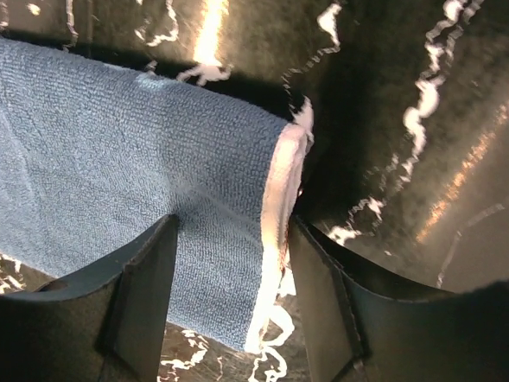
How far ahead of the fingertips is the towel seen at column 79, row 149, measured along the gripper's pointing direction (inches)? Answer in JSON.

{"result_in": 0.8}

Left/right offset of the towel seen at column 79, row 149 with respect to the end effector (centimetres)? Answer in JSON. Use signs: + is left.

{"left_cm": 6.5}

